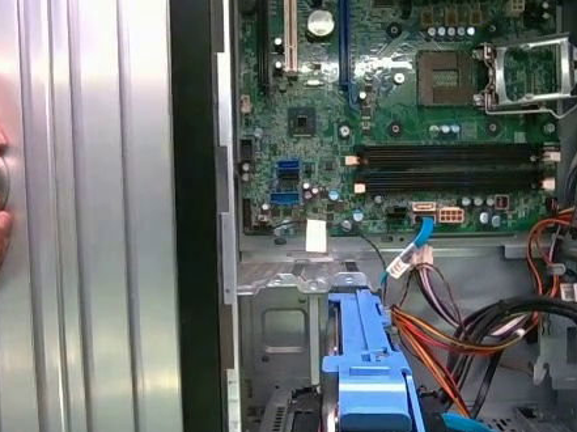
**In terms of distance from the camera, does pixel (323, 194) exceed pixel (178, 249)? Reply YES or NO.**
YES

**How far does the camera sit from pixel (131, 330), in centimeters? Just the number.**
42.9

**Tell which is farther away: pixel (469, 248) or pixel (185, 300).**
pixel (469, 248)

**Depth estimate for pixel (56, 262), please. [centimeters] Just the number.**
43.2

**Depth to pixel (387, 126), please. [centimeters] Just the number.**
39.1

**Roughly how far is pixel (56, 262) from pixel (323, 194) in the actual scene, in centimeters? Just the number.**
22.4

